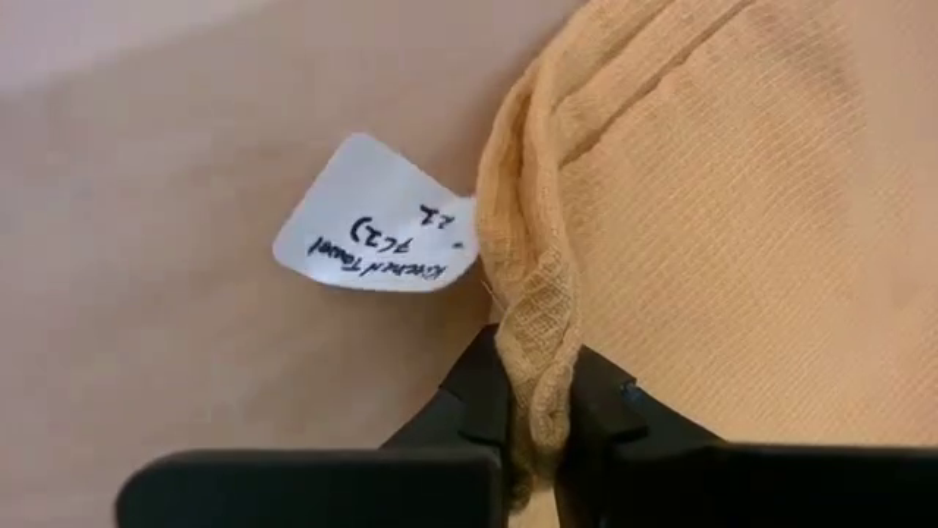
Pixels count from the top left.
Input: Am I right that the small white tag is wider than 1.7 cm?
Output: yes
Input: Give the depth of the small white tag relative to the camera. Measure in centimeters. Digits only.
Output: 11.2
